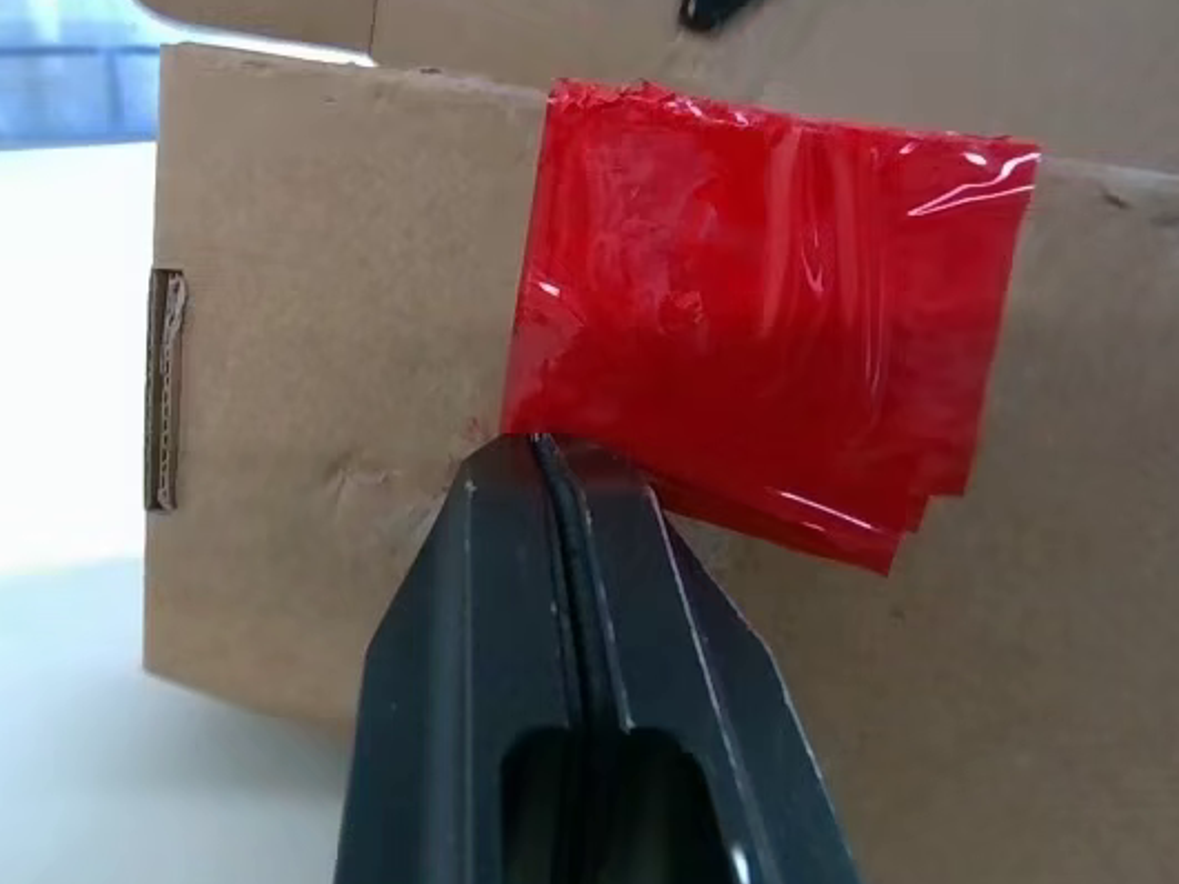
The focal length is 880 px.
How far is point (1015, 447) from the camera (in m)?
0.087
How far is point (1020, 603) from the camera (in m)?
0.089
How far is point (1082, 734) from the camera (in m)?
0.091
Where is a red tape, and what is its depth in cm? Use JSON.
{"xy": [758, 320], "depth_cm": 9.0}
